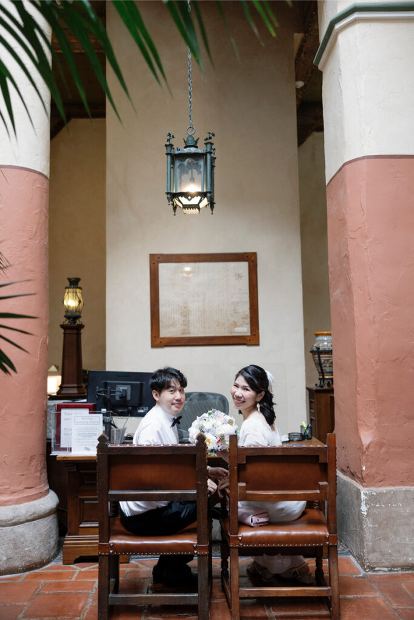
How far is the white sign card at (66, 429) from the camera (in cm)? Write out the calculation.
Endpoints: (68, 403), (68, 449)
Physical size ≈ 31.9 cm
Size in the image = 449 - 403 = 46 px
Focal length ≈ 550 px
Depth = focal length · physical size / size in the image = 550 · 31.9 / 46 = 381.4 cm
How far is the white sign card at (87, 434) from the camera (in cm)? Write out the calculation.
Endpoints: (88, 413), (88, 456)
Physical size ≈ 28.9 cm
Size in the image = 456 - 413 = 43 px
Depth = focal length · physical size / size in the image = 550 · 28.9 / 43 = 369.7 cm
